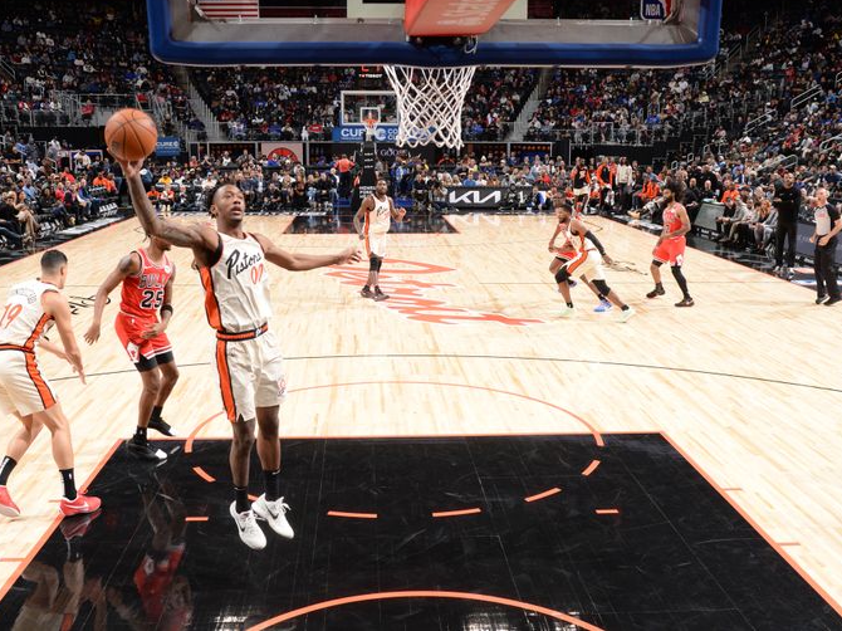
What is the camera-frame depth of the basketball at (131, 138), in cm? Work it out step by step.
Opposite edges: (131, 107), (131, 162)
Real size across the line of sight ~ 25.3 cm
Size in pixels = 162 - 107 = 55 px
Focal length ~ 830 px
Depth = focal length * real size / size in pixels = 830 * 25.3 / 55 = 381.8 cm
